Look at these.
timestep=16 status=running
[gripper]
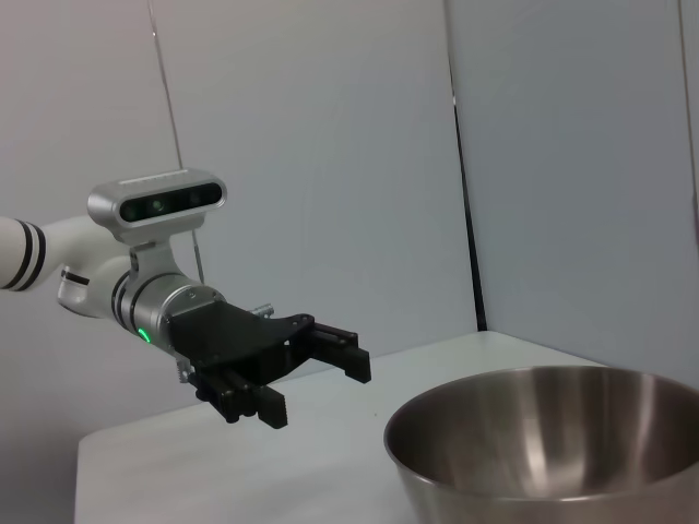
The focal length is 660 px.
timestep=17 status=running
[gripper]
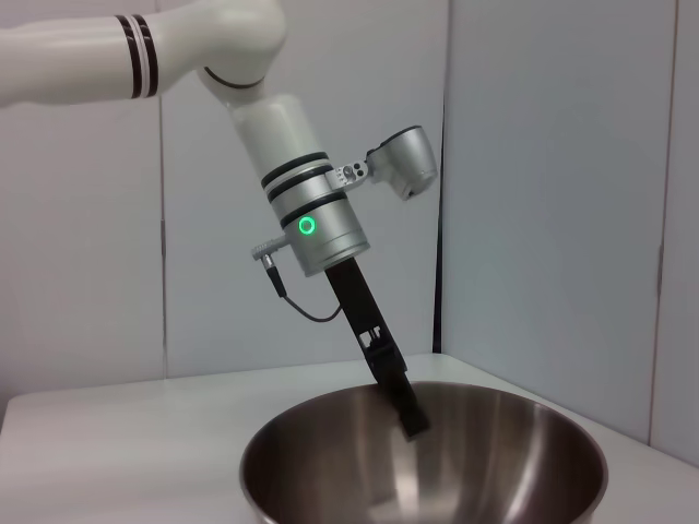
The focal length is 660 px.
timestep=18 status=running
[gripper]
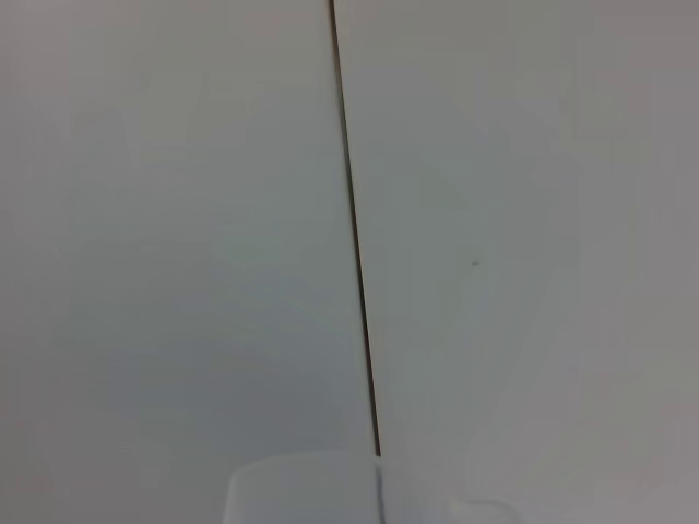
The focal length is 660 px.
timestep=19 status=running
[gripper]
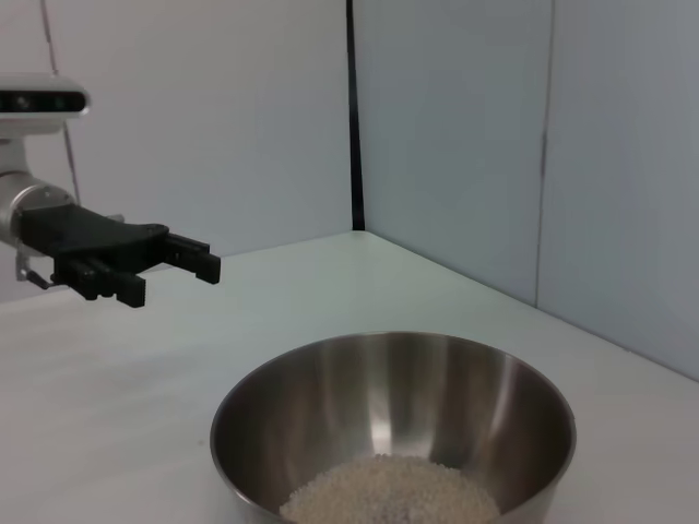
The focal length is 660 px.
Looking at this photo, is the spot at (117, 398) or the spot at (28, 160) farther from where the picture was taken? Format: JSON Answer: {"estimate": "spot at (28, 160)"}
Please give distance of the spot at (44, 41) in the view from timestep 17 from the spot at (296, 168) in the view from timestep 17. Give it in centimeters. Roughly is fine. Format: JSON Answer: {"estimate_cm": 18}
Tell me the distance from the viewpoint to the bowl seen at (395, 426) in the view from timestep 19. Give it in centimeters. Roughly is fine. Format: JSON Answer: {"estimate_cm": 51}
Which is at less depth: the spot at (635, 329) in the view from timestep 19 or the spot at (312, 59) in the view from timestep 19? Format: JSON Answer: {"estimate": "spot at (635, 329) in the view from timestep 19"}
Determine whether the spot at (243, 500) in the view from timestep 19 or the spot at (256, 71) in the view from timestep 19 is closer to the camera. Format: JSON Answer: {"estimate": "spot at (243, 500) in the view from timestep 19"}
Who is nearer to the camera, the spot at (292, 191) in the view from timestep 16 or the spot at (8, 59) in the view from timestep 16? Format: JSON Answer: {"estimate": "spot at (8, 59) in the view from timestep 16"}
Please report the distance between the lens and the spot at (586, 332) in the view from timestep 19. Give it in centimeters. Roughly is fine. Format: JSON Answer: {"estimate_cm": 70}
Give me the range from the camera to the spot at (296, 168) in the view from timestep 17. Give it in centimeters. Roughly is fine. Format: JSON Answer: {"estimate_cm": 48}
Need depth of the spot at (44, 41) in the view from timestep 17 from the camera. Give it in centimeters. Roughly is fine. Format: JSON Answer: {"estimate_cm": 41}
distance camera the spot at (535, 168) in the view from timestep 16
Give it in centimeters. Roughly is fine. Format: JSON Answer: {"estimate_cm": 85}
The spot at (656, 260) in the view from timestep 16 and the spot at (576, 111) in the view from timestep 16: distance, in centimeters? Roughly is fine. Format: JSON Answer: {"estimate_cm": 19}
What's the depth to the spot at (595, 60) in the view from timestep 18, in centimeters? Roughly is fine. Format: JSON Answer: {"estimate_cm": 42}
